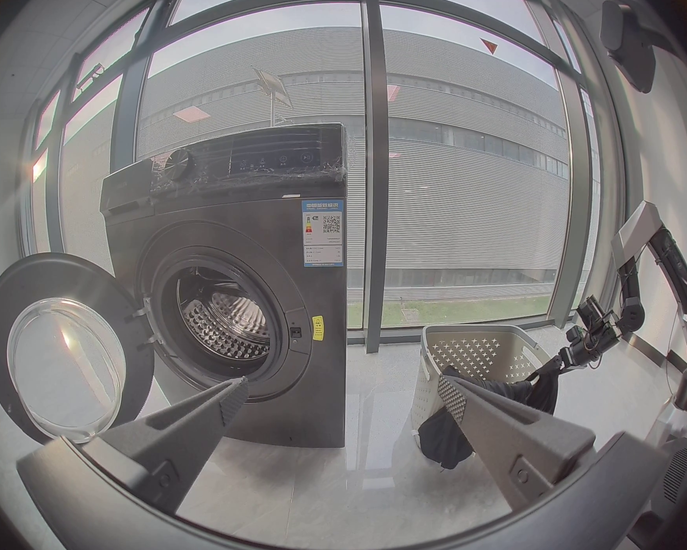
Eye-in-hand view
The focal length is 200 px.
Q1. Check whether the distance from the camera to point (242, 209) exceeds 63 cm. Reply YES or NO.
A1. NO.

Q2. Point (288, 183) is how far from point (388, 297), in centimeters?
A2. Best guess: 91.1 cm.

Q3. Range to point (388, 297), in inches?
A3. Maybe 43.4 in.

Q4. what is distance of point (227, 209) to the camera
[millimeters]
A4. The camera is 310 mm from point (227, 209).

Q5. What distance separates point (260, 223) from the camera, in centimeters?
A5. That's 32.0 cm.

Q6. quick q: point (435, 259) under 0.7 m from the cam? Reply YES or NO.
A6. NO.

